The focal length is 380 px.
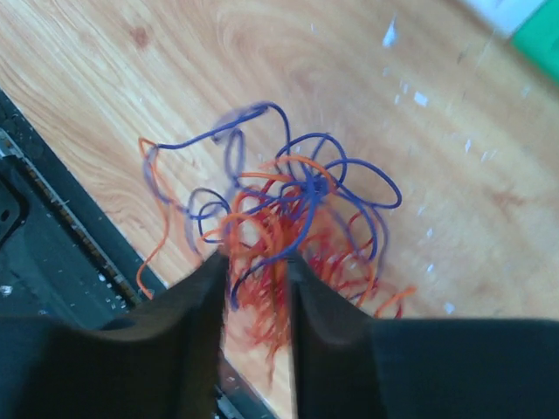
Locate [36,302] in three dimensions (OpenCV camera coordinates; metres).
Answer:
(-0.202, 0.077, 0.306)

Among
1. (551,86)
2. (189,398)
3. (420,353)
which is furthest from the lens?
(551,86)

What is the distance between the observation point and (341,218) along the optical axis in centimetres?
23.8

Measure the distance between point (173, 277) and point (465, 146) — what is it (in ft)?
0.696

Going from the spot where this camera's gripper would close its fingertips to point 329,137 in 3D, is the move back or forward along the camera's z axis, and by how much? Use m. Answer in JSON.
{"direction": "forward", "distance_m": 0.089}

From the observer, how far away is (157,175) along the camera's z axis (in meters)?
0.272

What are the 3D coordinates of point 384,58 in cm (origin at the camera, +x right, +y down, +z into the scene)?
(6.3, -9.1, 22.6)

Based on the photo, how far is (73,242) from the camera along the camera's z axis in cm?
29.7

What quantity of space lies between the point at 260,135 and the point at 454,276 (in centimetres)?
14.9

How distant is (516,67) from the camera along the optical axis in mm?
208

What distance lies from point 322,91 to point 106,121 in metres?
0.165

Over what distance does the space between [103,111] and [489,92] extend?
26.2 cm

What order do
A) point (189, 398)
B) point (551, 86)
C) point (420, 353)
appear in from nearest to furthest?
1. point (420, 353)
2. point (189, 398)
3. point (551, 86)

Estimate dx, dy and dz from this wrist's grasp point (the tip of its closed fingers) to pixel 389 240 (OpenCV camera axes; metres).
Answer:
(0.076, 0.000, 0.083)

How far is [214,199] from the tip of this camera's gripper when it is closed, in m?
0.121

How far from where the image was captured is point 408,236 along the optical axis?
23.0cm

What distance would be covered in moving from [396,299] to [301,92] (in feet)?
0.470

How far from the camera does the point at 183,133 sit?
10.39 inches

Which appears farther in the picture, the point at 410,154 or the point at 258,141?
the point at 258,141

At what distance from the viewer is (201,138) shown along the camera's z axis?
26.1 centimetres

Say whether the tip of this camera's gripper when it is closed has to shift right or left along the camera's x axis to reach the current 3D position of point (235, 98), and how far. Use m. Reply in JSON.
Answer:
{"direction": "left", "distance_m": 0.021}

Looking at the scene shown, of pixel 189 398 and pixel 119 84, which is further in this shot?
pixel 119 84

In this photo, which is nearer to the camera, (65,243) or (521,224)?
(521,224)

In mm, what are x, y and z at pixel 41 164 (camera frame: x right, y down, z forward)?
(-200, -38, 309)

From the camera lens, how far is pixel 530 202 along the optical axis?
211mm

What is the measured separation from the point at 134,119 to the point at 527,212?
263 millimetres

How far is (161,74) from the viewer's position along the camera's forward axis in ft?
0.871
